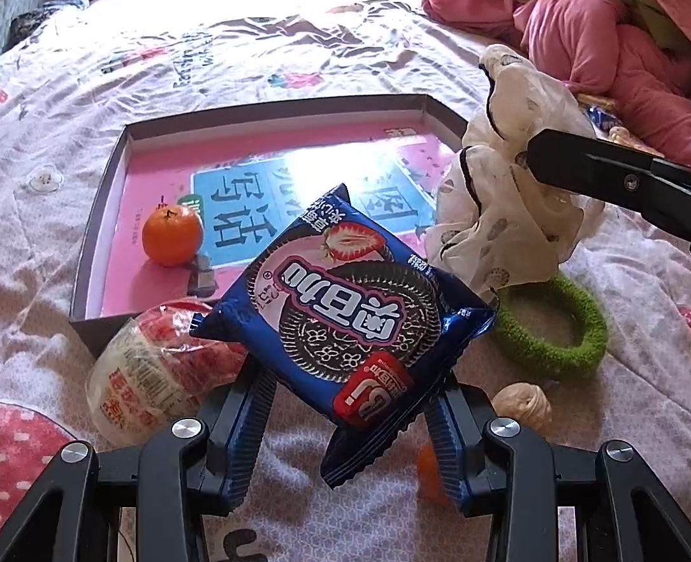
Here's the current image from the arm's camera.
Looking at this photo, what's the depth of the orange seen at column 172, row 235? (Unit: inches) Tell me briefly.
About 8.1 in.
What is the distance between the shallow box seen at column 102, row 221 and the spot at column 227, row 444, measured point to point? (Unit: inches) Tell me briefly.
approx 8.1 in
Estimate the distance that separates the spot at column 568, row 541 and the spot at column 148, row 388. (Unit: inches) Tell me briefly.
Somewhere around 7.3 in.
i need the depth for the blue cookie pack seen at column 350, row 317
(Unit: inches) Tell me briefly.
Its depth is about 3.9 in.
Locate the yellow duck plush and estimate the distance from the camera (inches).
I can't find the yellow duck plush in this picture.
